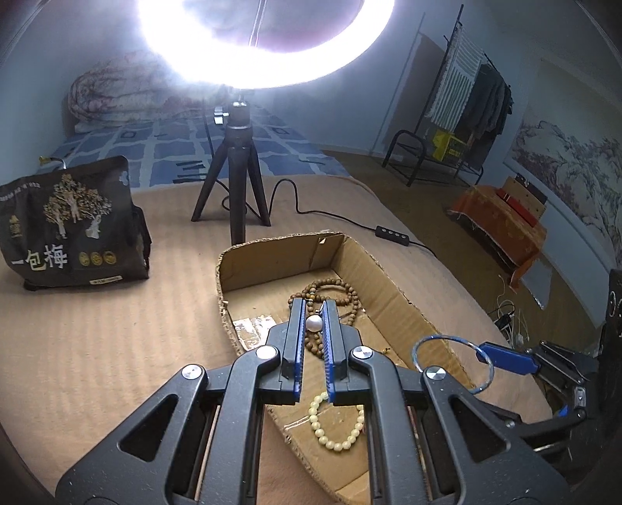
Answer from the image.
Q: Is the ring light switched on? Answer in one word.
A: Yes
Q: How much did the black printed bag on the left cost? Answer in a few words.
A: Can't tell from the photo.
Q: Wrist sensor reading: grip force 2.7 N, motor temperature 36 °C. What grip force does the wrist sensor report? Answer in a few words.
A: 2.7 N
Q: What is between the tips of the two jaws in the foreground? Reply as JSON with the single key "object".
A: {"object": "small round white bead"}
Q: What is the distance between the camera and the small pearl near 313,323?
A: 11.6 centimeters
